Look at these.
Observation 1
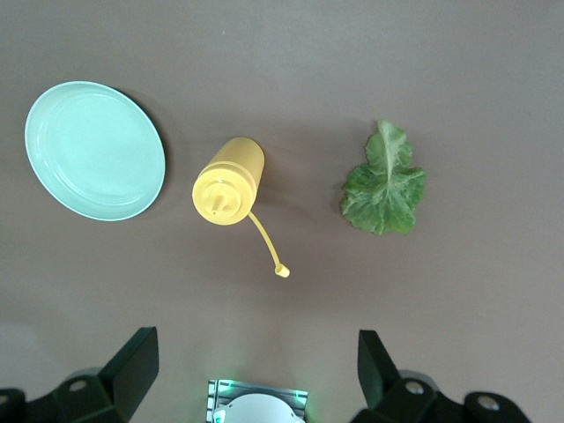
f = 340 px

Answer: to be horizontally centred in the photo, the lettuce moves left.
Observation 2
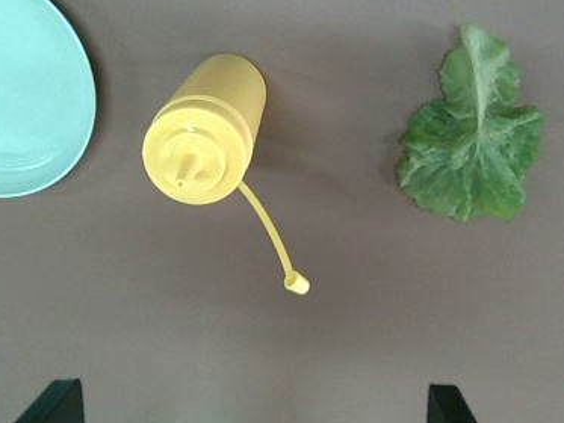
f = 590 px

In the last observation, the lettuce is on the right.
